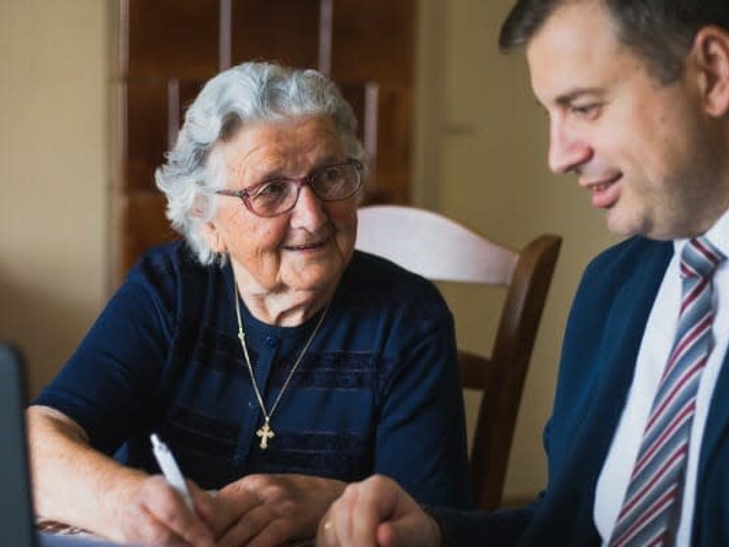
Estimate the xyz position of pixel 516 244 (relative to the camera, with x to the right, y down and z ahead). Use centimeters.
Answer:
(48, -9, 379)

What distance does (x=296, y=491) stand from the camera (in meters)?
1.33

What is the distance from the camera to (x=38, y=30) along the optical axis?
3287 millimetres

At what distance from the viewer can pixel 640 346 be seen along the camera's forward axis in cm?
131

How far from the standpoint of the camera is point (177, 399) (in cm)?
182

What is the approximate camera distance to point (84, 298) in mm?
3364

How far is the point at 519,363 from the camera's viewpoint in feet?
6.28

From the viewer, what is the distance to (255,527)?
1.26m

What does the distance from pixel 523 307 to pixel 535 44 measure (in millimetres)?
755

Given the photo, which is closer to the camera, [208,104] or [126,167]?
[208,104]

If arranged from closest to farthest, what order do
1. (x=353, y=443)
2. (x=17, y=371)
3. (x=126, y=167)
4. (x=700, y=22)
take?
(x=17, y=371), (x=700, y=22), (x=353, y=443), (x=126, y=167)

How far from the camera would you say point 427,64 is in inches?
143

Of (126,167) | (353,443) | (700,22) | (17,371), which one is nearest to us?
(17,371)

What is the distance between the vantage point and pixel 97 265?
11.1 feet

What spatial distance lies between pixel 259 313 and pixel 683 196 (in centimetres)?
85

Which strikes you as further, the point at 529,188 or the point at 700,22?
the point at 529,188

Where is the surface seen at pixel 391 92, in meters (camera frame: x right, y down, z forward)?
(0.08, -0.51, 3.43)

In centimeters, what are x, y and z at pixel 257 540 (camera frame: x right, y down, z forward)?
(-11, 27, 124)

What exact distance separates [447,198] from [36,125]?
4.04 feet

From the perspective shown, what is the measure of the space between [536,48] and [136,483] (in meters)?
0.65

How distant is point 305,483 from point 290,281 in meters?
0.50

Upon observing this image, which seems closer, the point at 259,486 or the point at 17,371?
the point at 17,371

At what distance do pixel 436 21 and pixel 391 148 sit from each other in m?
0.46
